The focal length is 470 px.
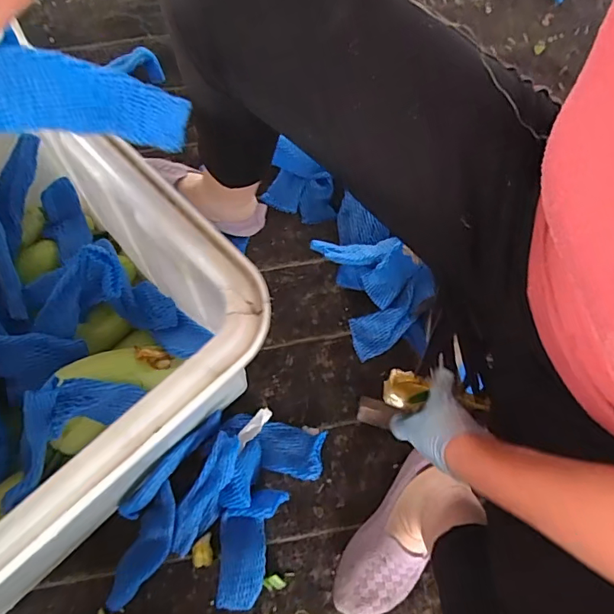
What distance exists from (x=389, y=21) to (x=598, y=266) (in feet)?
0.78

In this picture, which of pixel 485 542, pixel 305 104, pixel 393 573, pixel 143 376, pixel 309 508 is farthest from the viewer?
pixel 309 508

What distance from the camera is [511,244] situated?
1.409 feet

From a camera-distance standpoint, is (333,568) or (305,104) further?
(333,568)

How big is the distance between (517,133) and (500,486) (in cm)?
27.8

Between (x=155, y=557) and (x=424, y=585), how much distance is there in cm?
34.1

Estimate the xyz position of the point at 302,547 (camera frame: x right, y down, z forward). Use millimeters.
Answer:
(-6, 312, 623)

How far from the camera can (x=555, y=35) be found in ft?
3.00

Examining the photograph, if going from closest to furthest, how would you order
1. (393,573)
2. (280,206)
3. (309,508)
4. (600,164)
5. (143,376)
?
1. (600,164)
2. (143,376)
3. (393,573)
4. (309,508)
5. (280,206)

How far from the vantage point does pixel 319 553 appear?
2.043ft

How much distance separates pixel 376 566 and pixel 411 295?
353mm

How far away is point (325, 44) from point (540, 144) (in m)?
0.19

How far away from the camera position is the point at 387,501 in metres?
0.60

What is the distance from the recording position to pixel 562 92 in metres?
0.88

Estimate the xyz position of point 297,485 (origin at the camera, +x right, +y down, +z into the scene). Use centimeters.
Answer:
(-1.4, 24.0, 64.4)

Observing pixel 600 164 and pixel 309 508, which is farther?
pixel 309 508

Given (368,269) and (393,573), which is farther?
(368,269)

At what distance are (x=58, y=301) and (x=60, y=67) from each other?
287 millimetres

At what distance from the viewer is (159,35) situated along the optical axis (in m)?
0.85

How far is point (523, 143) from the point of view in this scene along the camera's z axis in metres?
0.39

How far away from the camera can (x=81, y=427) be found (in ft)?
1.78

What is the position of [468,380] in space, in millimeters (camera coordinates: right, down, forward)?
(179, 82, 538)

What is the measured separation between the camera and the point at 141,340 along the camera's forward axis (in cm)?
59.7
